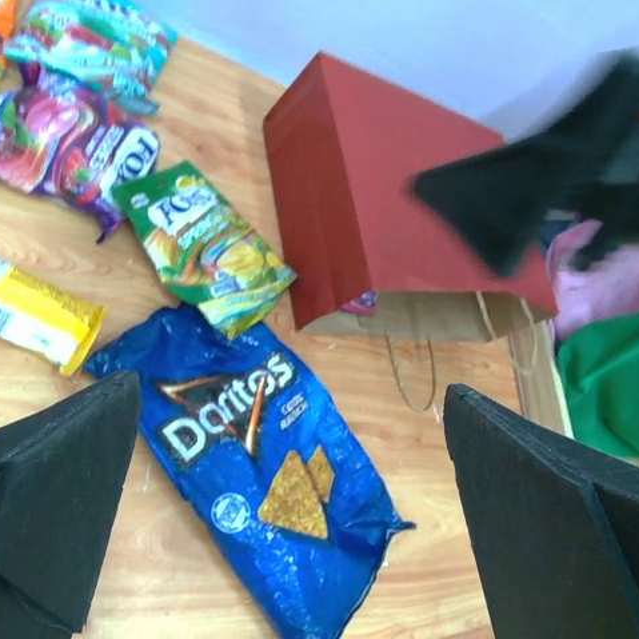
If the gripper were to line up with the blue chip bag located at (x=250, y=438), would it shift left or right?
left
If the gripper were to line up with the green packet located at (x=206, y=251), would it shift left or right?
left
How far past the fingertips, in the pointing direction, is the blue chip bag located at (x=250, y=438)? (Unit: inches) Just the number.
4.9
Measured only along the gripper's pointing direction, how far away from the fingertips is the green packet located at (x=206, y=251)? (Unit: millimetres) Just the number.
265
